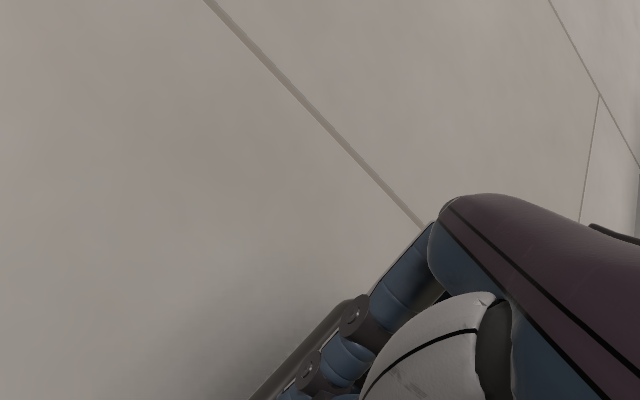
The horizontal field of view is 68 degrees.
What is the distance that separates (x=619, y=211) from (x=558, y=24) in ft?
0.644

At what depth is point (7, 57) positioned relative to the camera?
14.5 cm

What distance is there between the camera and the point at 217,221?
0.603ft

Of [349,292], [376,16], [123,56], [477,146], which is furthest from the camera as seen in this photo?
[477,146]

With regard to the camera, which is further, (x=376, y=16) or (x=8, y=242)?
(x=376, y=16)

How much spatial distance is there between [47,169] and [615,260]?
0.152 metres

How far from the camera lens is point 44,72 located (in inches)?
5.96

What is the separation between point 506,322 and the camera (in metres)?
0.072

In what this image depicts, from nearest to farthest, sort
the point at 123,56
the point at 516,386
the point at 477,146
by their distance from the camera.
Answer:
1. the point at 516,386
2. the point at 123,56
3. the point at 477,146

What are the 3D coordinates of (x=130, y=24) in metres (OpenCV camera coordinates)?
(-0.069, -0.064, 0.172)

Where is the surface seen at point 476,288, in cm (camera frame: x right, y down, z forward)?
(2.8, 1.6, 8.6)

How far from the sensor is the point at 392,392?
0.082 m

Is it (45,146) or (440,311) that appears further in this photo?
(45,146)

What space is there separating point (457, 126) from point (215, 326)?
0.204 meters

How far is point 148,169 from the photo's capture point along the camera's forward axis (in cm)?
16.9

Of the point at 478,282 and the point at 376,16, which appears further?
the point at 376,16

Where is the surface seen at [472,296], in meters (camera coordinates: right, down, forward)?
(0.026, 0.016, 0.080)

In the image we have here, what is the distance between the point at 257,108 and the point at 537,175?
0.258m

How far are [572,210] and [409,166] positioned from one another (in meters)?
0.216

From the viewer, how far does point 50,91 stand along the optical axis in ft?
0.498

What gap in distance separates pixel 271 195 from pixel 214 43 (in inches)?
2.63

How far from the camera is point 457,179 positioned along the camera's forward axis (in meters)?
0.296

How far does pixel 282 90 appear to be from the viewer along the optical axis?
21.4 centimetres
